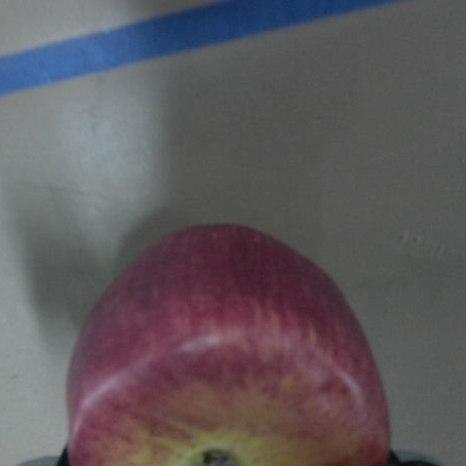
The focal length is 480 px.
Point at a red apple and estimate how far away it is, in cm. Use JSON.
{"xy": [223, 372], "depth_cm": 10.3}
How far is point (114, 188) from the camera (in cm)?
14.8
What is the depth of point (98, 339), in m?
0.118
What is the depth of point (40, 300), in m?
0.162
